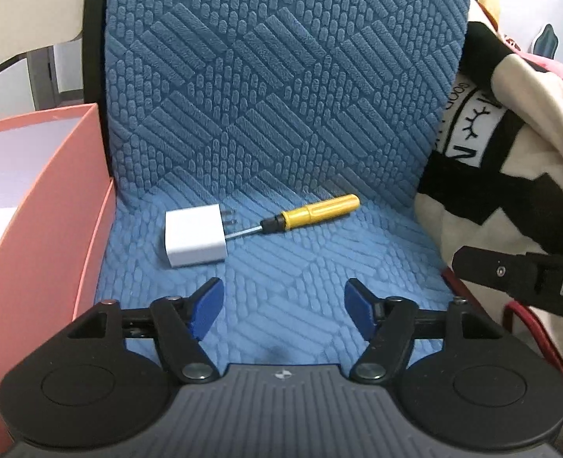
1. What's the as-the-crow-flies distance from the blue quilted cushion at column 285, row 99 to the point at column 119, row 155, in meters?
0.170 meters
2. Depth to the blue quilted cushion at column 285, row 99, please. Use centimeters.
Its depth is about 25.9 centimeters.
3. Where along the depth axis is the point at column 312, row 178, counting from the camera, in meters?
I'd estimate 0.322 meters.
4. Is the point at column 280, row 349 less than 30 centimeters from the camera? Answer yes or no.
yes
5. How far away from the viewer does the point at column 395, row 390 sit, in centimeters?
Around 5.5 centimeters.
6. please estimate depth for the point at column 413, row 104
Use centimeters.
Its depth is about 26.9 centimeters.
